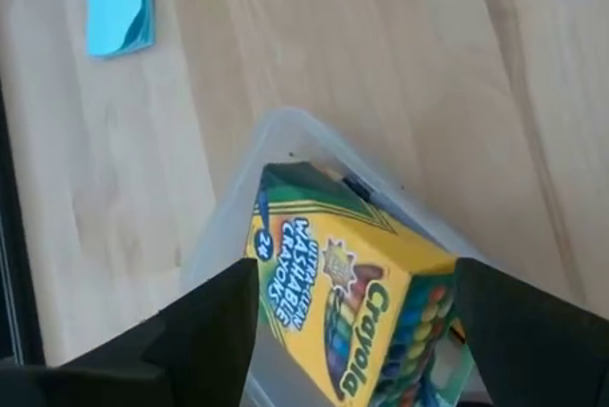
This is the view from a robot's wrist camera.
[request] How about the yellow-green crayon box @ (344,260), does it exceed 20cm across? Reply YES or NO.
[reply] NO.
[request] What's the depth of the notepad @ (121,31) in this frame? [cm]
[reply] 32.3
[request] Using depth, how far is the notepad @ (121,31) from the yellow-green crayon box @ (344,260)? [cm]
[reply] 26.9
